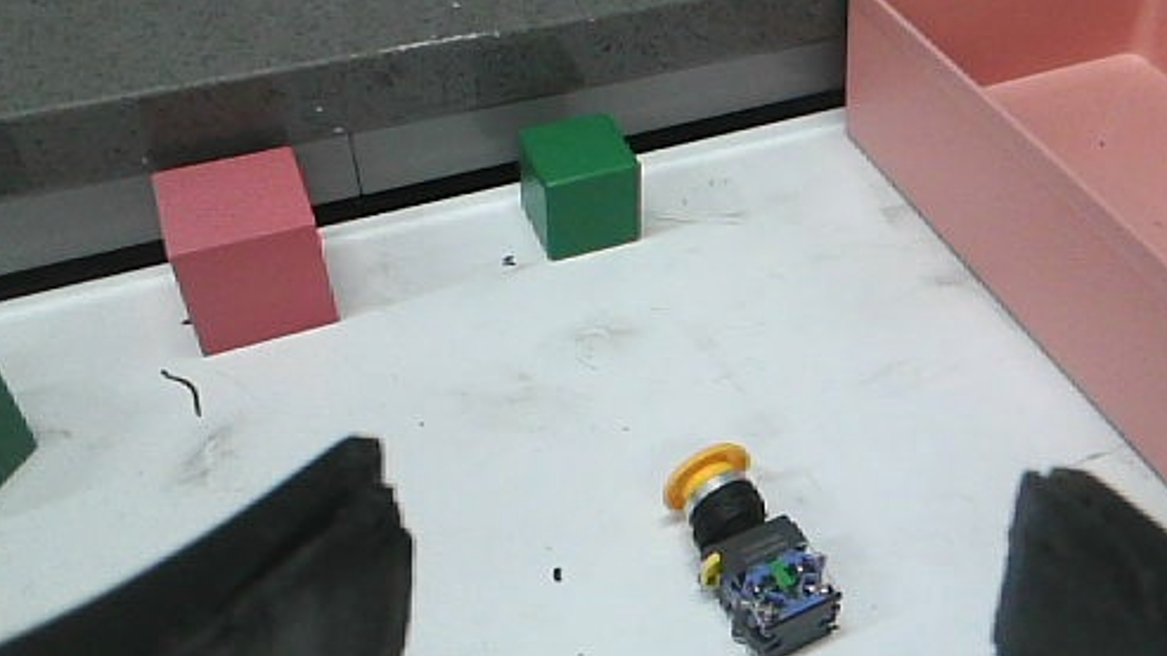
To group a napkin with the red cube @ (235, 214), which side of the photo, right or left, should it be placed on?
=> left
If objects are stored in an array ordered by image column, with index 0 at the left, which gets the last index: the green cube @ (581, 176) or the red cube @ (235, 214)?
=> the green cube
